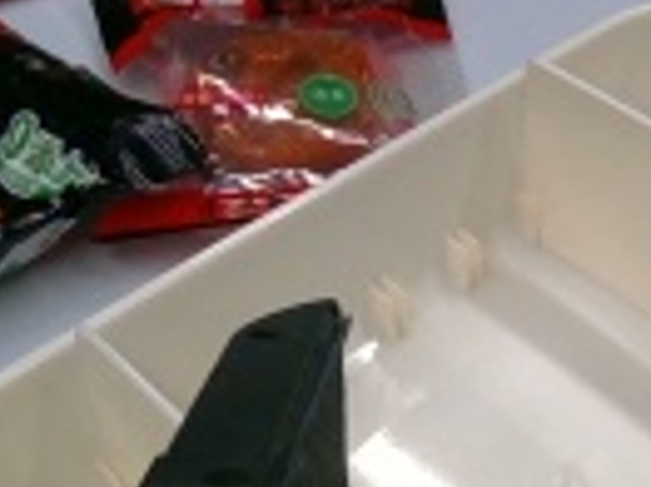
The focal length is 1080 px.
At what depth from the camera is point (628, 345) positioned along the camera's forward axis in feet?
0.854

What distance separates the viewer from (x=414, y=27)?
364 mm

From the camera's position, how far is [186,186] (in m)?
0.297

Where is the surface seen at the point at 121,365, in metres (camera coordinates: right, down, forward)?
(-0.037, 0.023, 0.205)

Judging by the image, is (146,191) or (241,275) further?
(146,191)

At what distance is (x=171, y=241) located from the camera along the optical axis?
1.014 feet

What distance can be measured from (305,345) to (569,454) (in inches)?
6.26

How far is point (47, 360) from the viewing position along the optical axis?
210 millimetres

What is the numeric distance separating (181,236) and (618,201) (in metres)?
0.125

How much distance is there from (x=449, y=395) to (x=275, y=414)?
0.584 feet

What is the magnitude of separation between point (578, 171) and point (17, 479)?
0.471 feet

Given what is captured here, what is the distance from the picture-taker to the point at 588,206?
0.262 meters

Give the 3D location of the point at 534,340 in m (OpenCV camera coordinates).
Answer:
(0.052, 0.024, 0.265)

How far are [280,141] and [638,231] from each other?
0.105 m

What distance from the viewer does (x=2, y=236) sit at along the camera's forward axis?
0.935 feet

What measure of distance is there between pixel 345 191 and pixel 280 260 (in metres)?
0.021

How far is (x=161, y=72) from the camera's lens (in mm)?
339

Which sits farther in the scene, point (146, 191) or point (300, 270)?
point (146, 191)

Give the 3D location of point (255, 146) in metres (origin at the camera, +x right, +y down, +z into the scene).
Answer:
(-0.018, -0.026, 0.305)

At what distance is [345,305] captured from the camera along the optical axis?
258mm
